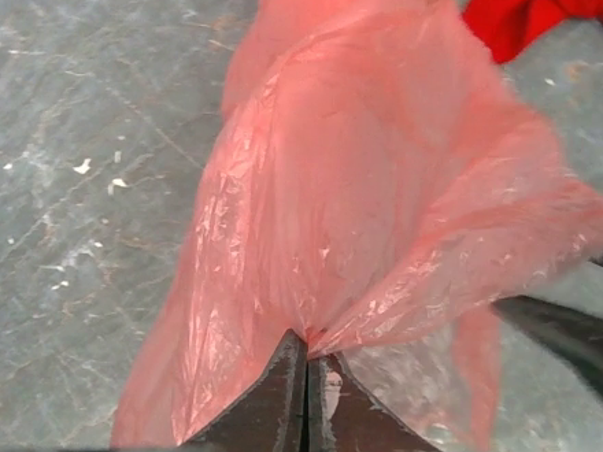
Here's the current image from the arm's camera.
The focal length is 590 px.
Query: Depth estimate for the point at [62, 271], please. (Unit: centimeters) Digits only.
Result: 37.0
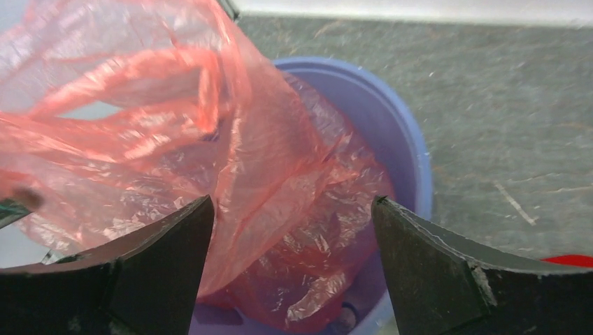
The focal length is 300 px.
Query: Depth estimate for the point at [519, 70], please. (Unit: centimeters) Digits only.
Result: 46.4
